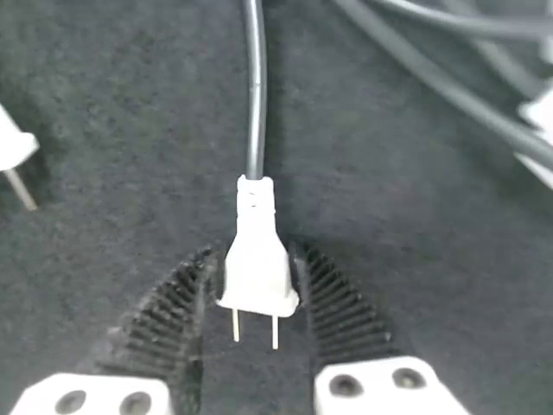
Check whether the distance from the camera to the white plug seen at (257,282) is below 20 centimeters. Write 1 for yes and 0 for no. -> 1
What's the z-distance of pixel (400,186) from the camera? Tell me briefly. -> Somewhere near 11.6 centimeters.
Compared to pixel (378,376), how much farther from the lens is pixel (207,228)? Answer in a sentence. -> It's 4.7 centimeters deeper.
Check whether the distance from the camera to pixel (264,298) is below 20 centimeters. Write 1 for yes and 0 for no. -> 1
Measure how far pixel (400,186) and pixel (434,308) are from each other. Tell me briefly. -> Looks like 4.6 centimeters.
